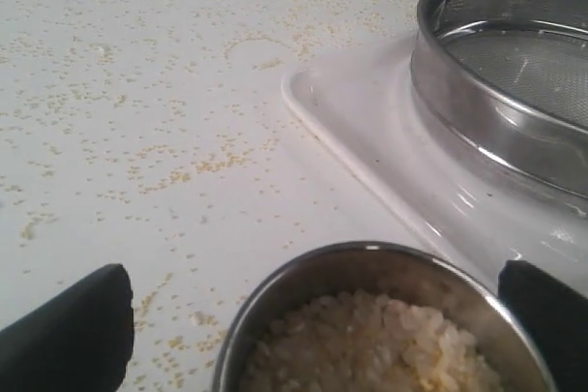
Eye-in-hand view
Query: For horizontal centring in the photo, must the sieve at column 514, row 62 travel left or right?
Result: left
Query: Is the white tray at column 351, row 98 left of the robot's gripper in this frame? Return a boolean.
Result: false
